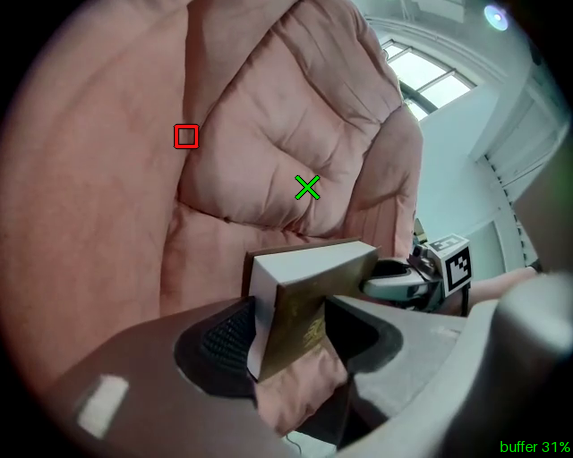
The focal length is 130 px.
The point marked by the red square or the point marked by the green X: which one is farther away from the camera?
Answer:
The point marked by the green X
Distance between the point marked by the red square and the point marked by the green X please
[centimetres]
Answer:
21.7 centimetres
